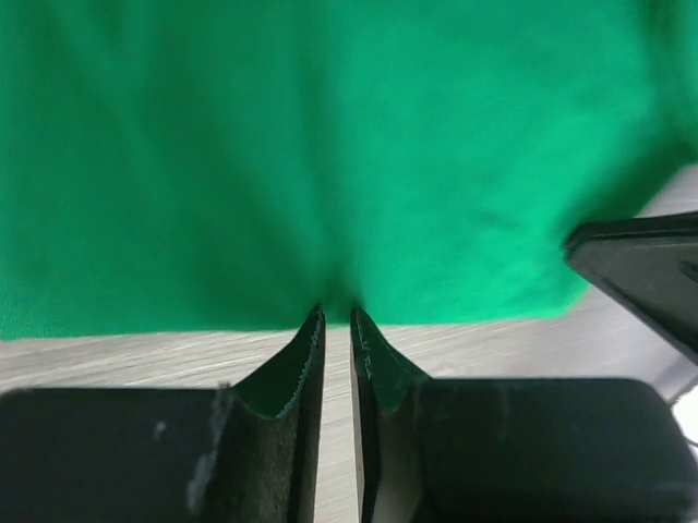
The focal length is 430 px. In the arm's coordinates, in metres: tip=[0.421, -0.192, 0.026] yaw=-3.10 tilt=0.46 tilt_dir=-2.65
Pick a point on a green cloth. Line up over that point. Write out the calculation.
Green cloth: at (221, 163)
Going straight down, the gripper lands at: (331, 301)
Gap right in the image ≈ -0.029 m
Gap up in the image ≈ 0.060 m
Image right, in the arm's axes = (cos(yaw), sin(yaw)) = (cos(-3.10), sin(-3.10)) = (-0.999, -0.042)
Image up, in the arm's axes = (-sin(yaw), cos(yaw)) = (0.042, -0.999)
Move = gap right × image right + gap up × image up = -0.029 × (-0.999, -0.042) + 0.060 × (0.042, -0.999) = (0.031, -0.059) m
Target = tip + move = (0.421, -0.192) + (0.031, -0.059) = (0.452, -0.251) m
Length of the move = √(0.031² + (-0.059)²) = 0.067 m
Already lined up (within 0.02 m)? 0.067 ≥ 0.02, so no
